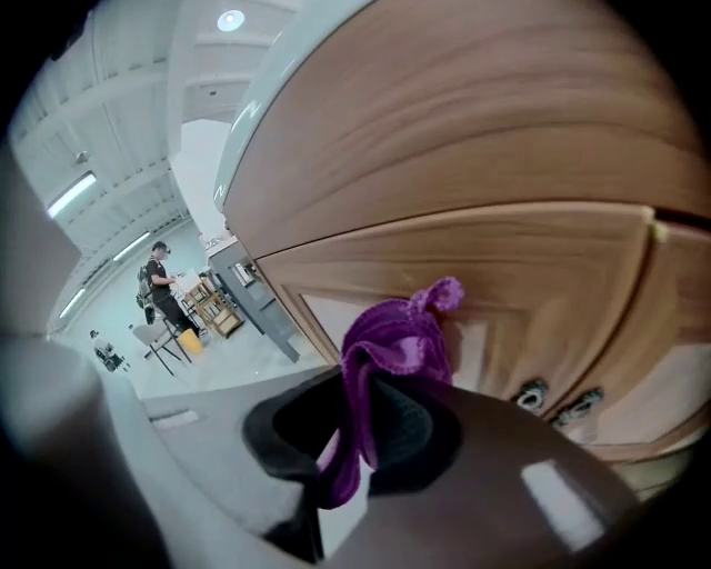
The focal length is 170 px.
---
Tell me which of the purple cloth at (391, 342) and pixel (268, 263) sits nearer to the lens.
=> The purple cloth at (391, 342)
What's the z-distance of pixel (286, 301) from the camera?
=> 8.7in
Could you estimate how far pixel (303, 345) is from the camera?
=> 42.3in
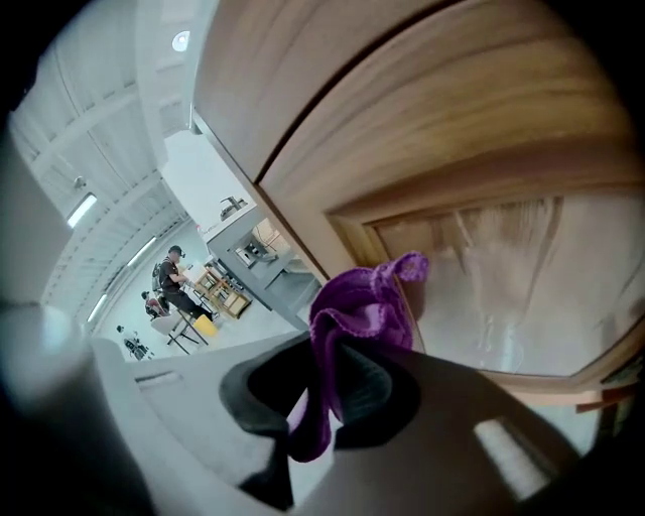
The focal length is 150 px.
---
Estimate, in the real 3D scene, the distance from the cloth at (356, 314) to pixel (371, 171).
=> 3.4in
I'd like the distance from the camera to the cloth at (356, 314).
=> 3.9in
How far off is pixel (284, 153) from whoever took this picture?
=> 2.5in
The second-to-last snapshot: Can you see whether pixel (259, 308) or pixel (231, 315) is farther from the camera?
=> Pixel (231, 315)
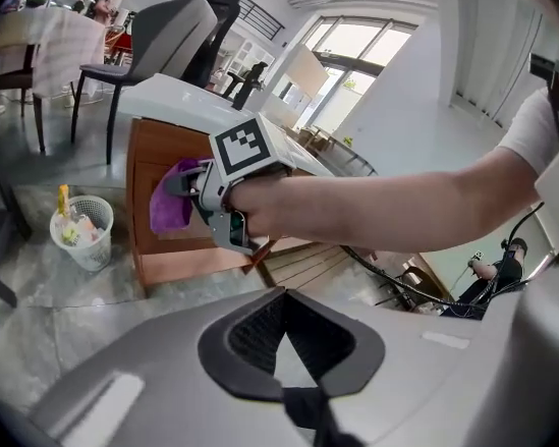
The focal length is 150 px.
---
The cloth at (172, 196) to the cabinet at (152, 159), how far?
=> 3.1in
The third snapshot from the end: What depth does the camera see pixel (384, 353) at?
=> 3.7in
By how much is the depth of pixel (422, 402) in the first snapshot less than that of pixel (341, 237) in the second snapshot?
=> 1.2in
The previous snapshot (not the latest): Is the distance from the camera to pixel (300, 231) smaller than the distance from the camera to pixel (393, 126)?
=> No
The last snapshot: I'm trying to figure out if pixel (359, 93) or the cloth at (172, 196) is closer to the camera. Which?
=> The cloth at (172, 196)
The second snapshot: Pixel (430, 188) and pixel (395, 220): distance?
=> 0.8in
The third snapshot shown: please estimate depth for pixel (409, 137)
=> 71.5in
